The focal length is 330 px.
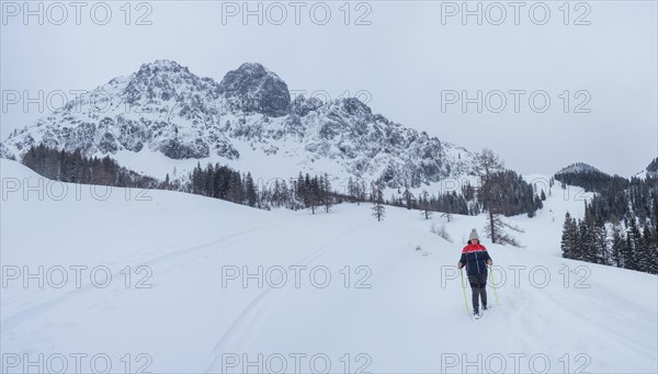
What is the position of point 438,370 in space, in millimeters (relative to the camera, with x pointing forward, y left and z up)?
(6699, -2230, -3743)

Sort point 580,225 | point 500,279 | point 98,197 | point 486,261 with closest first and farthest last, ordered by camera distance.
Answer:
point 486,261, point 500,279, point 98,197, point 580,225

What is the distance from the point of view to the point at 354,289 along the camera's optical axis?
12.3 meters

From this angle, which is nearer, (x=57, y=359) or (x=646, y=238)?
(x=57, y=359)

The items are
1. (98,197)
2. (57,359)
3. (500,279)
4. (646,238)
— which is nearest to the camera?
(57,359)

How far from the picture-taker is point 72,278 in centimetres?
1015

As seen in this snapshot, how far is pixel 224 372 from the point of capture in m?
6.29

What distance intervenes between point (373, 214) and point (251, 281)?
67.3 m

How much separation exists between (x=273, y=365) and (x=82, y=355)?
3658mm

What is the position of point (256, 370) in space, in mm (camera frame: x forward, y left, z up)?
(6562, 1460, -3667)

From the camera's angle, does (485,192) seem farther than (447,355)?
Yes

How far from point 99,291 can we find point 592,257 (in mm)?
70739

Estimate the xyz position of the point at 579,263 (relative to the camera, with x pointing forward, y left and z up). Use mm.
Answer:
(19609, -14991, -4592)

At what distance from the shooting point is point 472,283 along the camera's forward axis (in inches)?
363

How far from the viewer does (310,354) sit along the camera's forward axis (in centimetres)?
734

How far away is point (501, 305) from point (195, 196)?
3750cm

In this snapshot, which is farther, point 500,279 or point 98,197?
point 98,197

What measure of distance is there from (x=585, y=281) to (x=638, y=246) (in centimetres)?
5552

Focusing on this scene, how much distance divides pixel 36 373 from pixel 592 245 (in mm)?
73125

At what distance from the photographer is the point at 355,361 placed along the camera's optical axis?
724 centimetres

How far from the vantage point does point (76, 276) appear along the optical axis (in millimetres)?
10266

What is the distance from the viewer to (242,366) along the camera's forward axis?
6520 mm

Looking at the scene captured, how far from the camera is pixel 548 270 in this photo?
48.5 ft
